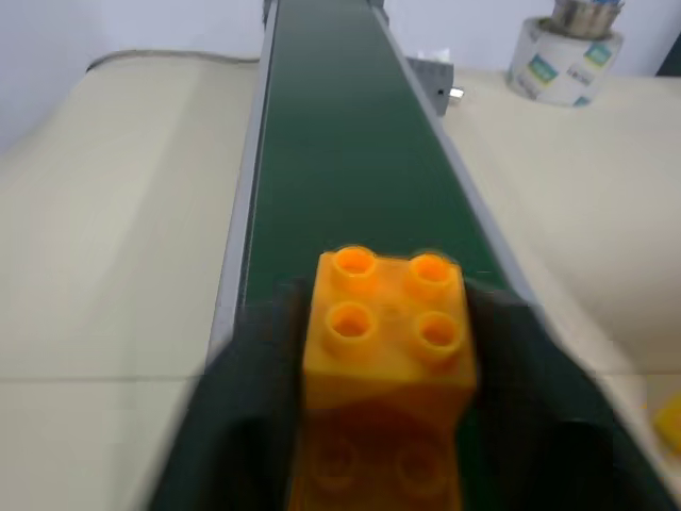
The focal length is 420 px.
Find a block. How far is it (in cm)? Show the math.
Position in the image: (389, 331)
Edges: (310, 324), (472, 347)
Size in pixels = √((472 - 310)² + (347 - 324)²) = 164 px
Actual size ≈ 3.2 cm
Depth = focal length × actual size / size in pixels = 420 × 3.2 / 164 = 8.2 cm
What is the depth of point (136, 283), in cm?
21.7
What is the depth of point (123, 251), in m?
0.234
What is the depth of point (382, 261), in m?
0.094
